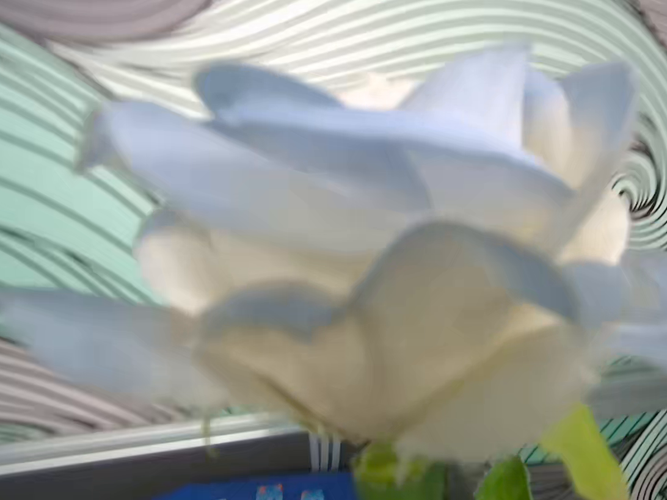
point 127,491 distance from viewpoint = 26.3 cm
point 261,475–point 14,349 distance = 16.2 cm
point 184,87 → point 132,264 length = 10.8 cm
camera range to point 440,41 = 28.9 cm
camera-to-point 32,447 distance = 28.3 cm
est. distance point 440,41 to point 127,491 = 33.1 cm
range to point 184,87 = 27.8 cm
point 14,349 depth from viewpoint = 28.8 cm
